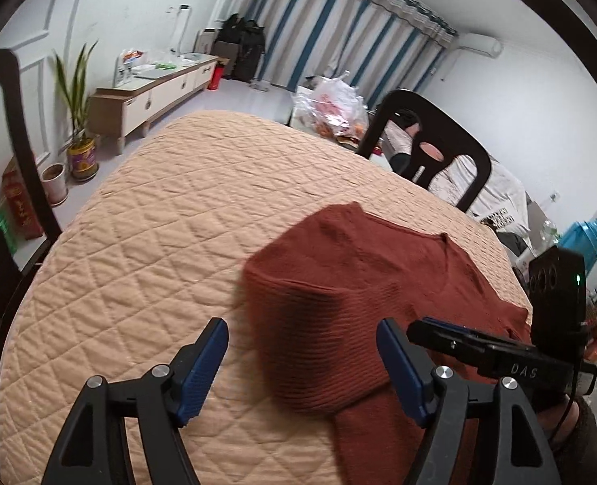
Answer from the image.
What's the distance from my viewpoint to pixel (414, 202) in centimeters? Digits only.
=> 41.6
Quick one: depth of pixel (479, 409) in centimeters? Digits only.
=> 5.3
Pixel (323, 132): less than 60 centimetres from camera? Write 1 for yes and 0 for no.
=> 0
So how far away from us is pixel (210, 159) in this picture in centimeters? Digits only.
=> 26.3
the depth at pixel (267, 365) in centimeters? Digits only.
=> 13.7
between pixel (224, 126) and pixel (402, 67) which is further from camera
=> pixel (402, 67)
